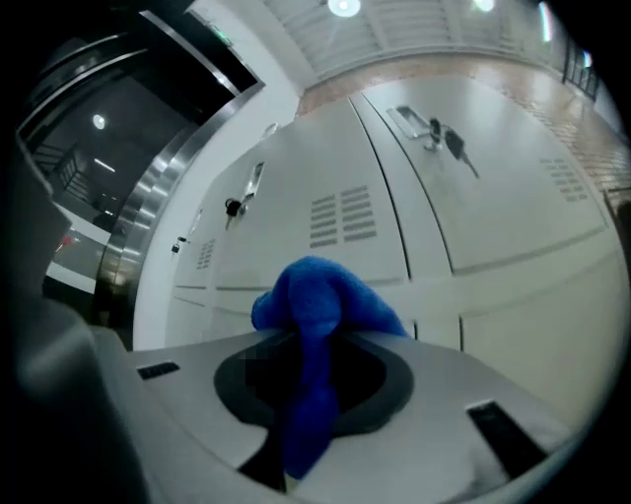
depth from camera for the spot at 437,286
Round it.
9 cm
The cloth located at 317,295 from the spot at 215,132, distance? Round it.
92 cm
From where this photo was taken, how far away is the cloth located at 317,295? Round it.
9 cm
The spot at 453,224 further away than the spot at 319,127? True or false?
false
Give me the depth of the spot at 198,283. Round it.
25 cm
What margin of depth does the spot at 215,132 have over the spot at 295,139? Round it.
28 cm
How far is the spot at 384,319 from me, looking through this camera? Round it.
9 cm
